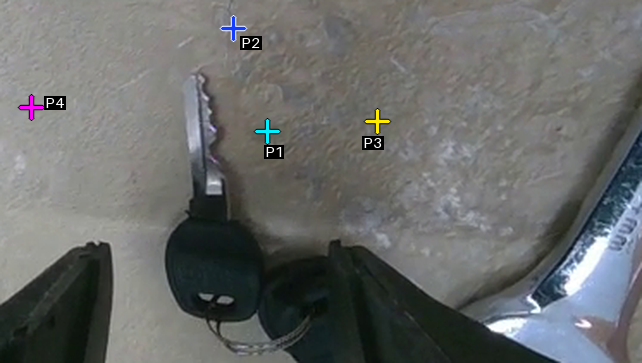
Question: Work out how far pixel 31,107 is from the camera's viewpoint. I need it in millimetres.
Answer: 151 millimetres

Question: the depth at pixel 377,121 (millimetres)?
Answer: 157 millimetres

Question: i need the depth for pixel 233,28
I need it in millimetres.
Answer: 147 millimetres

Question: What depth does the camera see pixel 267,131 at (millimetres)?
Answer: 157 millimetres

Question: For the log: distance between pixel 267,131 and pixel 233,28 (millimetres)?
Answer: 23 millimetres

